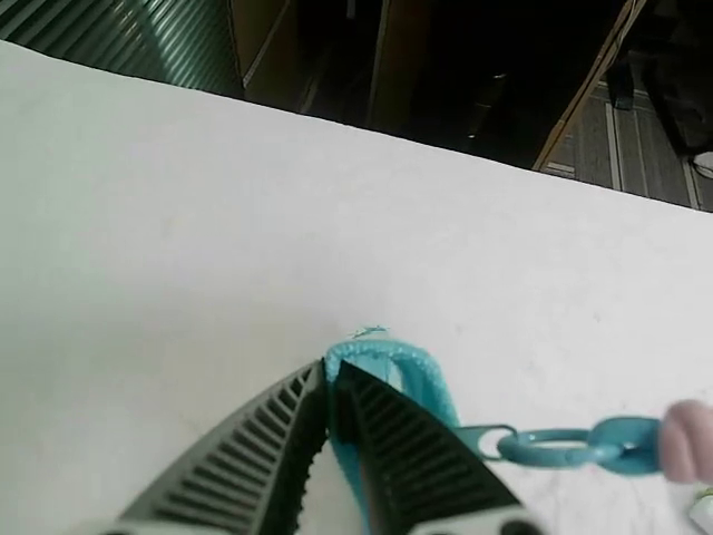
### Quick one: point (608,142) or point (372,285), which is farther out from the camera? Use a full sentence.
Seen from the camera, of point (372,285) and point (608,142) the further one is point (608,142).

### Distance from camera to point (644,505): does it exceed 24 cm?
yes

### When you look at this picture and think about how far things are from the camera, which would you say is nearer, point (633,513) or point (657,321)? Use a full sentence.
Out of point (633,513) and point (657,321), closest to the camera is point (633,513).

